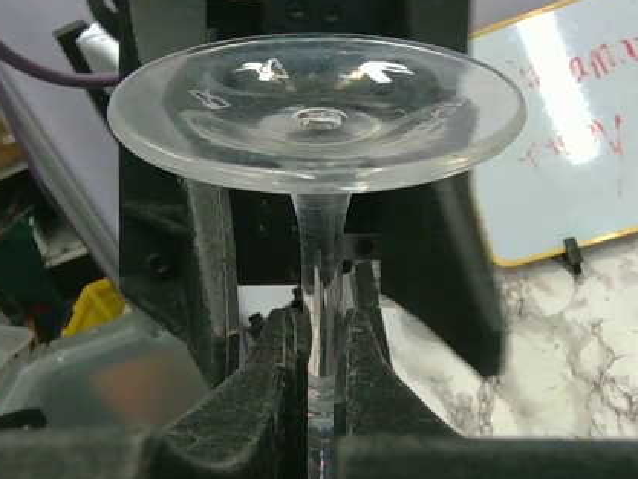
excess range of the spot at (68, 404) relative to the spot at (594, 98) - 18cm
excess range of the spot at (14, 371) relative to the spot at (84, 129) - 23cm
excess range of the spot at (585, 286) relative to the spot at (404, 178) - 54cm
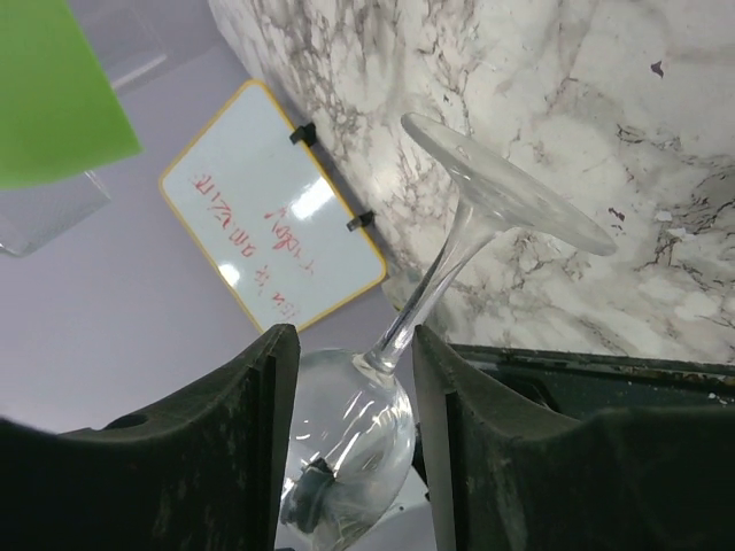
excess range of the spot at (362, 132) relative to the spot at (467, 79) - 21cm
excess range of the spot at (331, 183) relative to the spot at (496, 369) - 11cm
excess range of the spot at (9, 301) relative to the spot at (280, 72) - 17cm
